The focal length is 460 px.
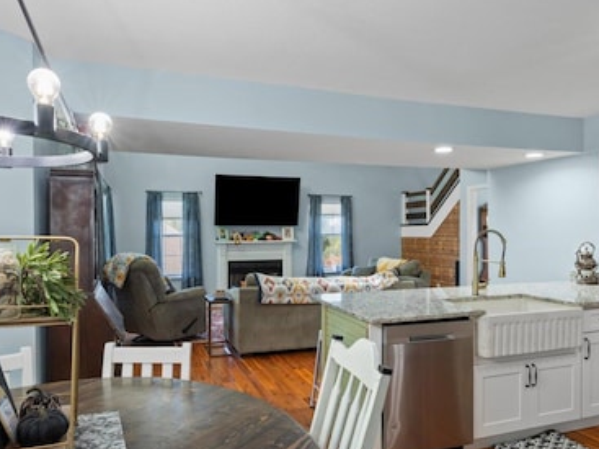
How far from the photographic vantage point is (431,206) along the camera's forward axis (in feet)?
29.2

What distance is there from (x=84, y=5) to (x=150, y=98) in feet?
2.79

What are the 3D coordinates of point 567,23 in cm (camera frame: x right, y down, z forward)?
(132, -99, 235)

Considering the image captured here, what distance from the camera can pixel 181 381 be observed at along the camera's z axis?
1.85m

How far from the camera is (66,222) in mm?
2871

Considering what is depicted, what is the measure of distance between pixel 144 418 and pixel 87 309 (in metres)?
2.06

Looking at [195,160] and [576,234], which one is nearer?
[576,234]

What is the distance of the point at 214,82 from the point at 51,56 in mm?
973

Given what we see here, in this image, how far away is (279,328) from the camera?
5.11m

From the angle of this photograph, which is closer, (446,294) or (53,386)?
(53,386)

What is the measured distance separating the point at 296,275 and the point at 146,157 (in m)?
3.46

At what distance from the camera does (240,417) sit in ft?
4.81

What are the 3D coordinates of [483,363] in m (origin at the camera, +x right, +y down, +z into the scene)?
(1.11, 0.84, 2.82)

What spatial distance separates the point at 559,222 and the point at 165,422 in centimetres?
430

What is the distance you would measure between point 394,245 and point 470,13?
7.76 meters

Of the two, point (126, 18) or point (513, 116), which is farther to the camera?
point (513, 116)

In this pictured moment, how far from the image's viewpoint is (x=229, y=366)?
185 inches

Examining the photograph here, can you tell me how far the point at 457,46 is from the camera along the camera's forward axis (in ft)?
8.58

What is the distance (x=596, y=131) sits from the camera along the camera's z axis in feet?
13.7

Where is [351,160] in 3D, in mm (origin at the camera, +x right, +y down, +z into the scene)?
(503, -617, 4562)

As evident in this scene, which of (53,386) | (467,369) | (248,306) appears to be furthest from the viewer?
(248,306)

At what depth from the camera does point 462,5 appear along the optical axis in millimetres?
2158

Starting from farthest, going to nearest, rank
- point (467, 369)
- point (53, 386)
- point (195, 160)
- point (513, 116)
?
point (195, 160) > point (513, 116) > point (467, 369) > point (53, 386)
